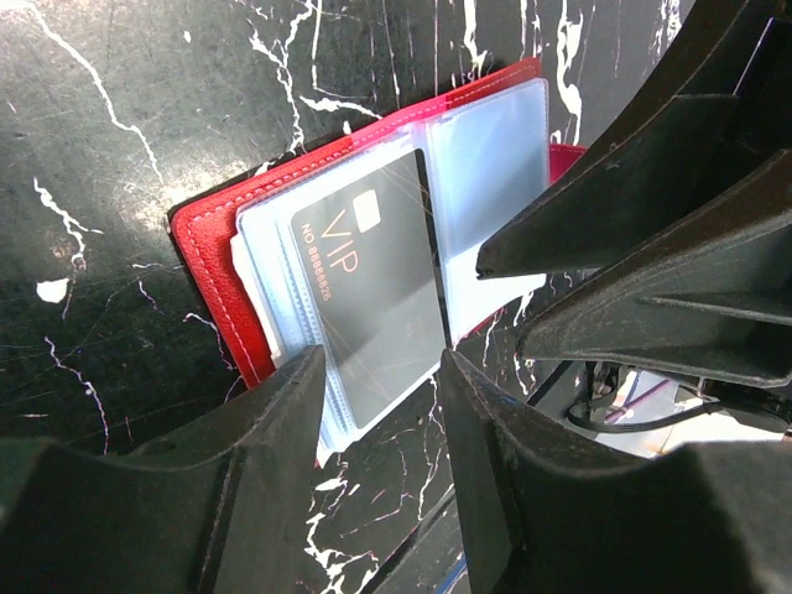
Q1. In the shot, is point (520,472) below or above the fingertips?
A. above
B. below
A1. B.

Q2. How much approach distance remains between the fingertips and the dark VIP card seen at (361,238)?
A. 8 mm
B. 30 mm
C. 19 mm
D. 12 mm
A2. B.

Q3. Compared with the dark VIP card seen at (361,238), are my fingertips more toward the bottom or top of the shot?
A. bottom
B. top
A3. A.

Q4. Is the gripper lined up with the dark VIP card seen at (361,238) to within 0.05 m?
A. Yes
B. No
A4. A.

